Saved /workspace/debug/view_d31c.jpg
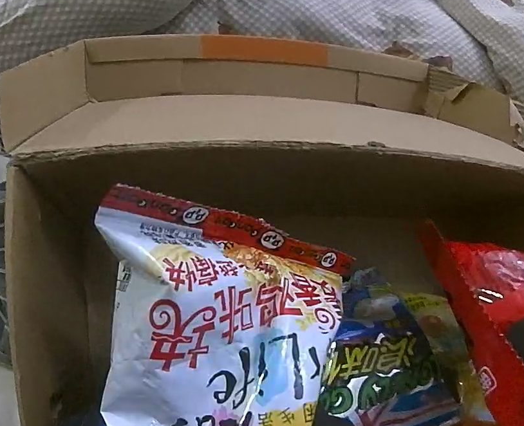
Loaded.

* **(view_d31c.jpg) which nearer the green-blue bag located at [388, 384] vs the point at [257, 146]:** The point at [257, 146].
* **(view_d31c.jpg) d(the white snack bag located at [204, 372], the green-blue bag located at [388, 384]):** 11.1 centimeters.
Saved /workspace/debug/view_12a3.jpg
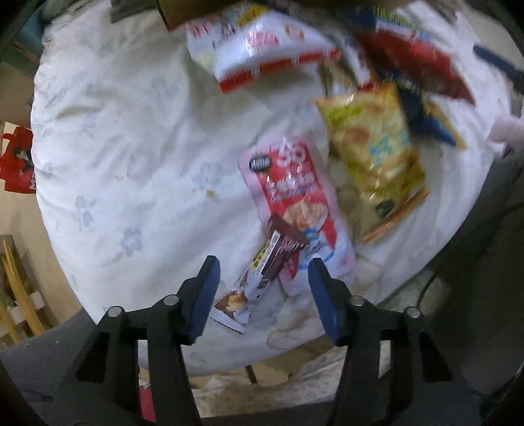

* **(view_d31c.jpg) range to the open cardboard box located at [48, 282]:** 12.9 centimeters.
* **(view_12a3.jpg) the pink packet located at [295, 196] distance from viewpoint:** 13.8 centimeters.
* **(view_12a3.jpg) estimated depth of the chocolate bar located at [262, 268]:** 12.7 centimeters.
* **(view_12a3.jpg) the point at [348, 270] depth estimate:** 14.3 centimeters.
